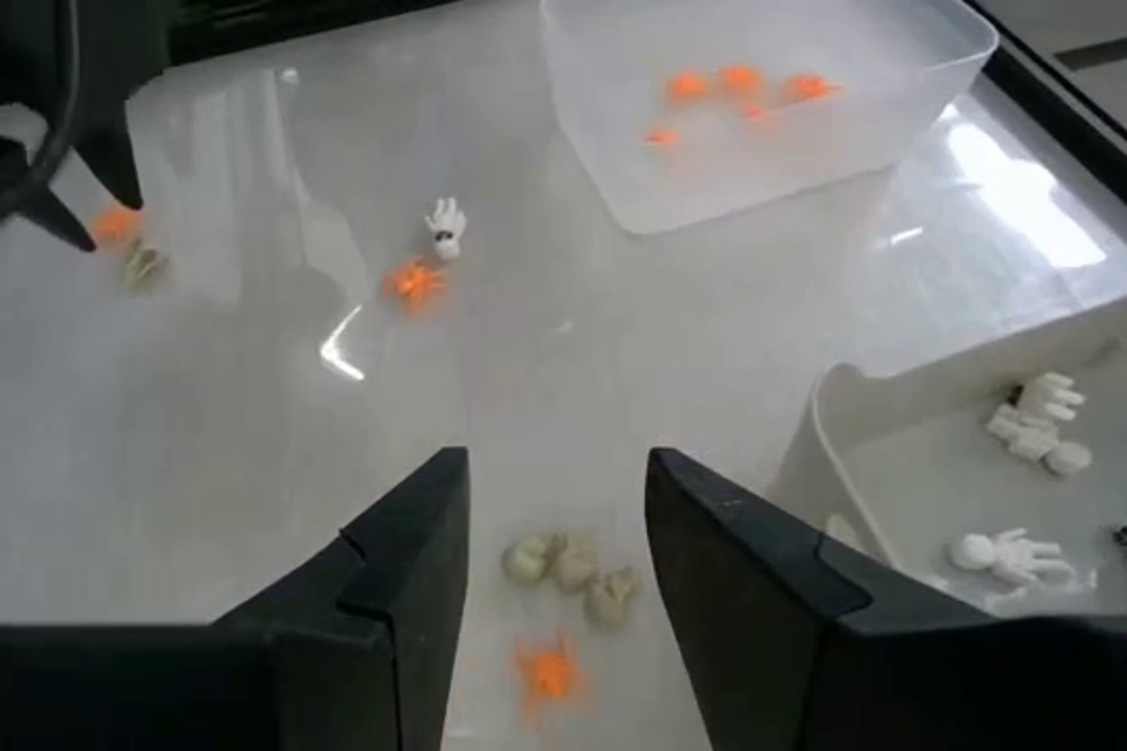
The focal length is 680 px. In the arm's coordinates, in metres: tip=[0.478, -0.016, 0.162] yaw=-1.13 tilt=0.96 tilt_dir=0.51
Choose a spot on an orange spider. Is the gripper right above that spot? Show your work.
Orange spider: pixel (547, 666)
Spot straight below the gripper: (579, 671)
Error right in the image ≈ -0.010 m
Error up in the image ≈ 0.002 m
Image right, in the arm's axes = (cos(yaw), sin(yaw)) = (cos(-1.13), sin(-1.13)) = (0.427, -0.904)
Image up, in the arm's axes = (-sin(yaw), cos(yaw)) = (0.904, 0.427)
Move = error right × image right + error up × image up = -0.010 × (0.427, -0.904) + 0.002 × (0.904, 0.427) = (-0.002, 0.010) m
Goal = tip + move = (0.478, -0.016) + (-0.002, 0.010) = (0.476, -0.006) m
Distance to move = √((-0.002)² + 0.010²) = 0.010 m
Lined up (within 0.02 m)? 0.010 < 0.02, so yes
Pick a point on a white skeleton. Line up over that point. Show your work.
White skeleton: pixel (445, 226)
Spot straight below the gripper: (579, 671)
Error right in the image ≈ -0.055 m
Error up in the image ≈ 0.200 m
Image right, in the arm's axes = (cos(yaw), sin(yaw)) = (cos(-1.13), sin(-1.13)) = (0.427, -0.904)
Image up, in the arm's axes = (-sin(yaw), cos(yaw)) = (0.904, 0.427)
Move = error right × image right + error up × image up = -0.055 × (0.427, -0.904) + 0.200 × (0.904, 0.427) = (0.157, 0.135) m
Goal = tip + move = (0.478, -0.016) + (0.157, 0.135) = (0.635, 0.119) m
Distance to move = √(0.157² + 0.135²) = 0.207 m
Already lined up (within 0.02 m)? 0.207 ≥ 0.02, so no
